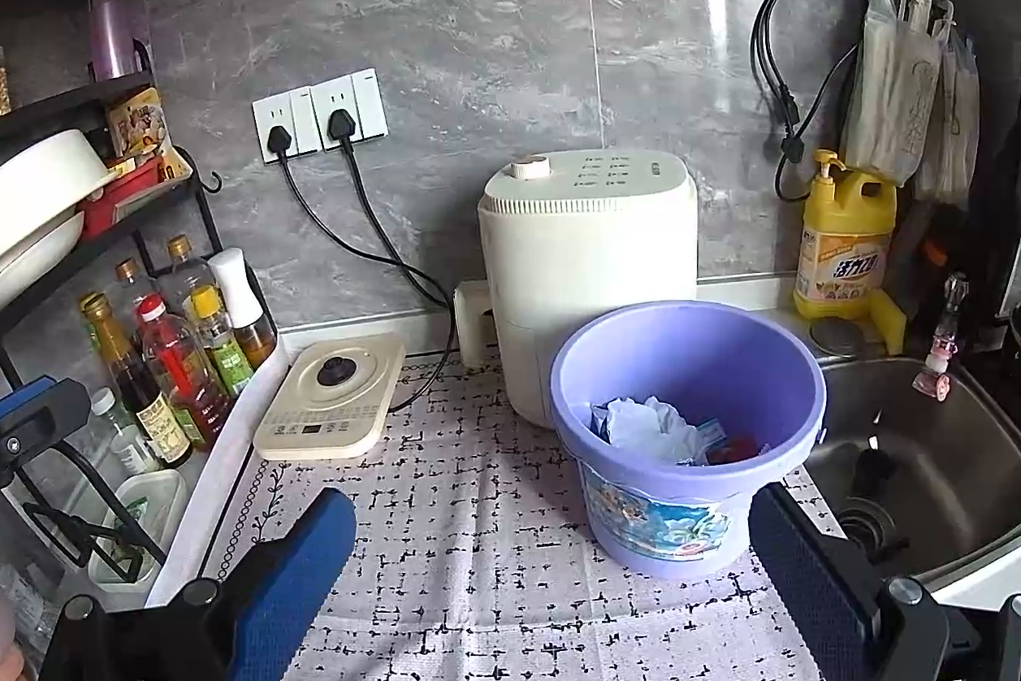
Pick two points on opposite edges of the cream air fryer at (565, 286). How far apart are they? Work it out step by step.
True size ≈ 19.3 cm
Edge pixels: (490, 298), (697, 267)
Size in the image = √((697 − 490)² + (298 − 267)²) = 209 px
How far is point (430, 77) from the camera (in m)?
0.52
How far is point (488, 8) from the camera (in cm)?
47.4
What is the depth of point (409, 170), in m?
0.58
